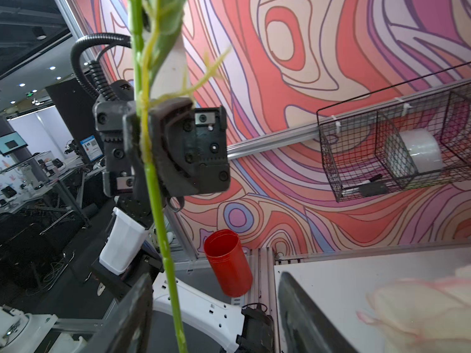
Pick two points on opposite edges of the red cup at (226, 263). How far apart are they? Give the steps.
True size ≈ 9.7 cm
Edge pixels: (213, 269), (245, 257)
Size in the image = sqrt((245 - 213)^2 + (269 - 257)^2) = 34 px
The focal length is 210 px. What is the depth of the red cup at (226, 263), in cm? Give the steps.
Distance = focal length * true size / size in the image = 210 * 9.7 / 34 = 59.9 cm
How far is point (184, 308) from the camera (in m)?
0.427
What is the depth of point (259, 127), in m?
0.557
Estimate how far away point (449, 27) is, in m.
0.399
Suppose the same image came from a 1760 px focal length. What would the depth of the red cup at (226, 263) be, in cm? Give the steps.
Distance = focal length * true size / size in the image = 1760 * 9.7 / 34 = 502.1 cm
